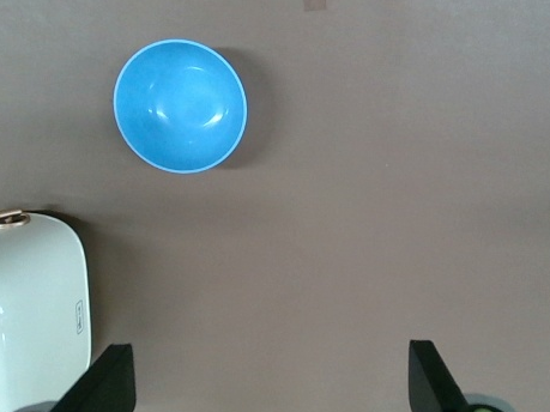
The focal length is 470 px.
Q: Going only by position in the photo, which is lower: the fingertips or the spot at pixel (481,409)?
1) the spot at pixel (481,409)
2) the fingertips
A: 1
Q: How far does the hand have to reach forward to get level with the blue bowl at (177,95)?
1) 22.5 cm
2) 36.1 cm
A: 2
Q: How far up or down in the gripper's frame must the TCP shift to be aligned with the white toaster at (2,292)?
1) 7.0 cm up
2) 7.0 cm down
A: 2
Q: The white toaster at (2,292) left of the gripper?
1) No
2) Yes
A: 2
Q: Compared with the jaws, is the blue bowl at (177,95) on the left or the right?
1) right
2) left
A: 2
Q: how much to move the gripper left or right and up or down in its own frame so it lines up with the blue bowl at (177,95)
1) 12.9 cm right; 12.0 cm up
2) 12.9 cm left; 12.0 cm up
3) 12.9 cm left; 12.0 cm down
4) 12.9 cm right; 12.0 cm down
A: 2
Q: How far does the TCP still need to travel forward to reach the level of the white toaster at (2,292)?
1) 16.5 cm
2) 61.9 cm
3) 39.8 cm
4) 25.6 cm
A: 4
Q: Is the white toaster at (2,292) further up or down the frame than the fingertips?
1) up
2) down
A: 1
